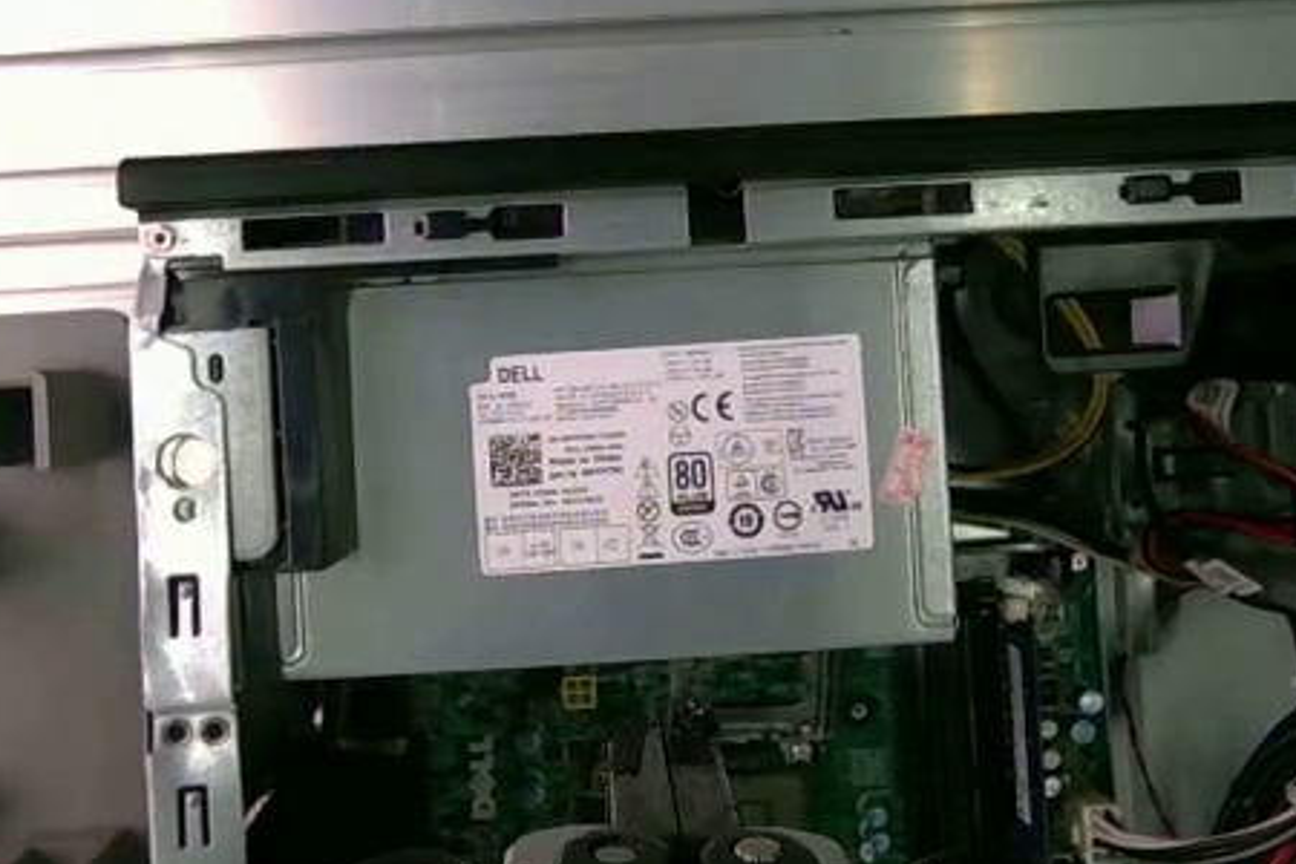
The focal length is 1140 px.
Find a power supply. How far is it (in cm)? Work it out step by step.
Location: (646, 462)
Edge pixels: (599, 262), (620, 656)
Apparent size = sqrt((620 - 599)**2 + (656 - 262)**2) = 395 px
Physical size ~ 7.7 cm
Depth = focal length * physical size / apparent size = 1140 * 7.7 / 395 = 22.2 cm
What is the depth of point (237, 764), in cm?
20.6
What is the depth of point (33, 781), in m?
0.368
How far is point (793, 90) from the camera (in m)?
0.388
